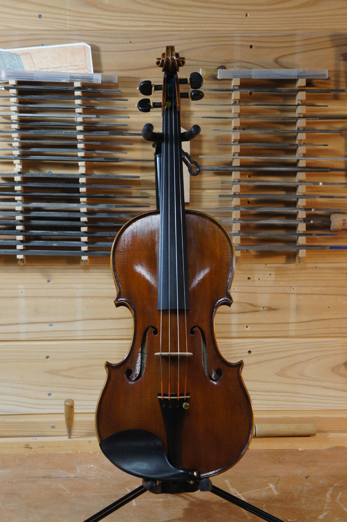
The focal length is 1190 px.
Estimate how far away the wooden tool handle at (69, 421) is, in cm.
186.4
